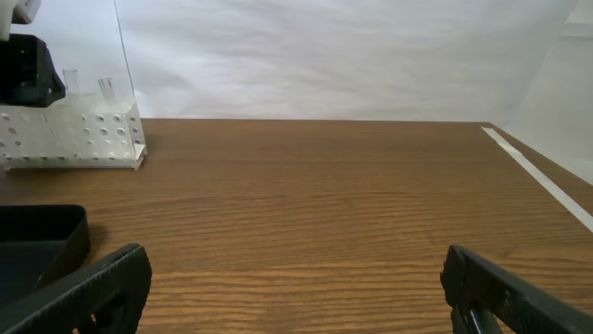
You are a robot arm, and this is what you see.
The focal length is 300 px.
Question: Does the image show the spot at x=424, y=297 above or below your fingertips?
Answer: The spot at x=424, y=297 appears below the fingertips in the image.

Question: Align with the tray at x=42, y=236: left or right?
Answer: left

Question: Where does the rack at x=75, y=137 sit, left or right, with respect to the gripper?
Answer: Left, judging by the image.

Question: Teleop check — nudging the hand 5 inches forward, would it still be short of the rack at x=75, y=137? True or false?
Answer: true

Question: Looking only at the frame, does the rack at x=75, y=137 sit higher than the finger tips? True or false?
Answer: True.

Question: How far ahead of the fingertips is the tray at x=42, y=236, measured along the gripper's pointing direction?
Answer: 13.5 centimeters forward.

